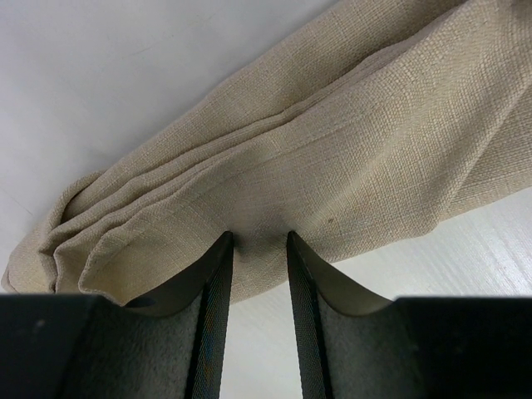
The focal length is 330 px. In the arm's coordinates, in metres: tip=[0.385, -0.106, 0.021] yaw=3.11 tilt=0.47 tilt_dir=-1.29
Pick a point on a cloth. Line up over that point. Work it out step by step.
Cloth: pixel (381, 124)
Where the gripper would land: (259, 241)
Gap right in the picture ≈ 0.043 m
Gap up in the picture ≈ 0.057 m
Picture right, in the arm's axes = (cos(yaw), sin(yaw)) = (cos(3.11), sin(3.11)) = (-1.000, 0.032)
Picture up, in the arm's axes = (-sin(yaw), cos(yaw)) = (-0.032, -1.000)
Move = gap right × picture right + gap up × picture up = 0.043 × (-1.000, 0.032) + 0.057 × (-0.032, -1.000) = (-0.045, -0.056) m
Goal = tip + move = (0.385, -0.106) + (-0.045, -0.056) = (0.340, -0.162) m
Distance to move = √((-0.045)² + (-0.056)²) = 0.072 m
Lined up before the move (within 0.02 m)? 0.072 ≥ 0.02, so no
